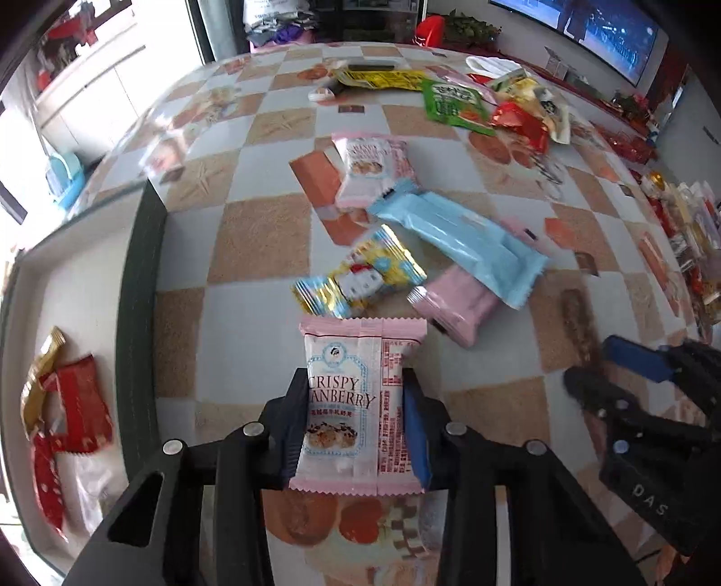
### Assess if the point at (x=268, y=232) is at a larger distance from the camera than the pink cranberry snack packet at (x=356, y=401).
Yes.

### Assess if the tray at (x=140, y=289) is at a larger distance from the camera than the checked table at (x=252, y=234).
No.

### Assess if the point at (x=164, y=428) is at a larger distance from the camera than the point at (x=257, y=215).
No.

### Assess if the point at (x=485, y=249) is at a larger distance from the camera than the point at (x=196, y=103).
No.

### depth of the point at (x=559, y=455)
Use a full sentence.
The distance between the lens and the point at (x=559, y=455) is 0.107 m.

